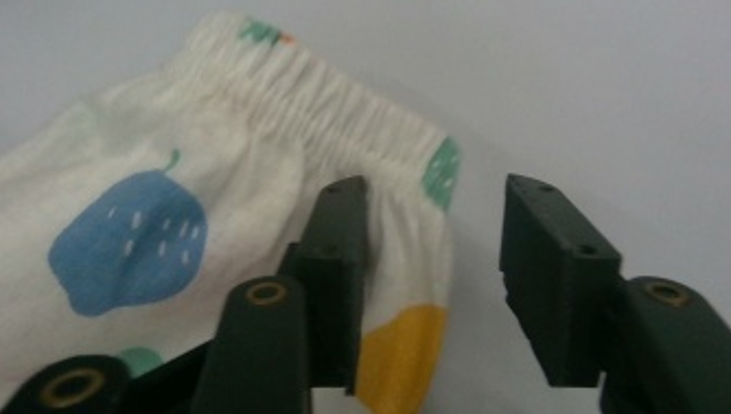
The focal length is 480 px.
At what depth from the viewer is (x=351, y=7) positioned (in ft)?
0.52

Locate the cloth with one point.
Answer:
(147, 231)

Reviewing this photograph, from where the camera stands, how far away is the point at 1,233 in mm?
90

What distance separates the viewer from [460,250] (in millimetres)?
128

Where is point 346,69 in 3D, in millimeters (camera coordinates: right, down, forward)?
(-6, -44, 149)

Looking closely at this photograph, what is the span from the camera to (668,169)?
0.13 m

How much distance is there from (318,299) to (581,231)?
0.144 feet

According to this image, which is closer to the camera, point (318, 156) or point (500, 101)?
point (318, 156)

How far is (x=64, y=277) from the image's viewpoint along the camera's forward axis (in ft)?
0.29

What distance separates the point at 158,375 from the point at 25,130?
0.12m

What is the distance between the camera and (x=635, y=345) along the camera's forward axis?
0.202 ft

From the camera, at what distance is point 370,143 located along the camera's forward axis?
0.10 m

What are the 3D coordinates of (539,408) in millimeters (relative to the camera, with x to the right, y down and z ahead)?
(42, 48, 114)

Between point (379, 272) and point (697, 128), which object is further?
point (697, 128)

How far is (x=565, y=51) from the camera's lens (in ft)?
0.49

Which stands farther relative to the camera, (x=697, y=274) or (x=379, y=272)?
(x=697, y=274)

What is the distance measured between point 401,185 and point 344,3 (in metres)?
0.09

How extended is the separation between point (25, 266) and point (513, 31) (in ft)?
0.47
